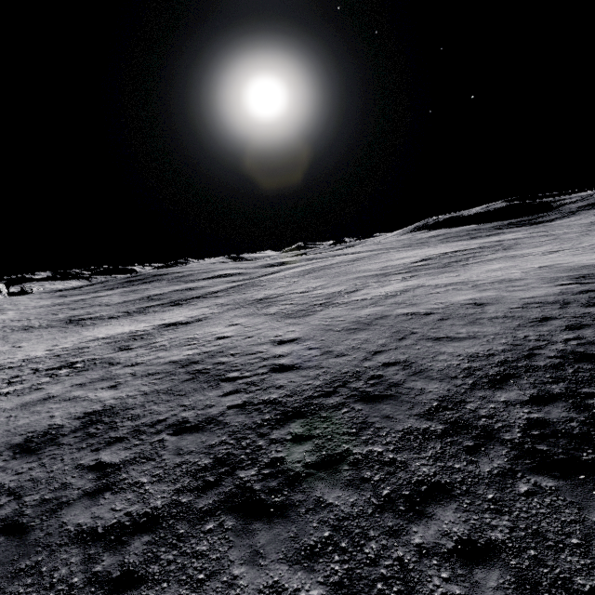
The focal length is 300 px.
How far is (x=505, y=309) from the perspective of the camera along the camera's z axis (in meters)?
12.1

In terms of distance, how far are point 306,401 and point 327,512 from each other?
12.2 ft

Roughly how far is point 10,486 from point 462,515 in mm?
11412

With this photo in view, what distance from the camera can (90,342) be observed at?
2725 centimetres

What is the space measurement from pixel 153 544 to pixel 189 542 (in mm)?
744

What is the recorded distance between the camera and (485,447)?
612 cm

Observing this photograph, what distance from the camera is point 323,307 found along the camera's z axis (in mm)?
20016

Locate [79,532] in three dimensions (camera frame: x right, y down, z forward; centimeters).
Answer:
(-468, 504, 639)

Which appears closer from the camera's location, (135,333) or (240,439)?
(240,439)

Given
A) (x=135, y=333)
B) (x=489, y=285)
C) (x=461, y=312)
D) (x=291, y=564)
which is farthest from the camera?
(x=135, y=333)

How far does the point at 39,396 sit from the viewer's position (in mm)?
14859

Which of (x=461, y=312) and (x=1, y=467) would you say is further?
(x=461, y=312)

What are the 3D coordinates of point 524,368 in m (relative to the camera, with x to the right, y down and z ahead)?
(6.20, 1.94, 8.11)

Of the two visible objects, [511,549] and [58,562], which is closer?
[511,549]

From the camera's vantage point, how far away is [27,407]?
1365 cm

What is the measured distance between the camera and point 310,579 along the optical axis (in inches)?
184

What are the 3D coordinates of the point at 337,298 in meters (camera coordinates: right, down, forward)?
(2.88, 0.10, 21.67)

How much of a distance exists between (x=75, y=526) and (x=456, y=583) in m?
7.55

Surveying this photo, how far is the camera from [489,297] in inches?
553

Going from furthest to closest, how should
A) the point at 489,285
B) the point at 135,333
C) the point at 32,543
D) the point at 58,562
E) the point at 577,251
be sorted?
1. the point at 135,333
2. the point at 577,251
3. the point at 489,285
4. the point at 32,543
5. the point at 58,562

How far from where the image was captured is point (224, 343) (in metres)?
17.2

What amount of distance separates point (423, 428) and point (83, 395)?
577 inches

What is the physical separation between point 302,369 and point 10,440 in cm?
1092
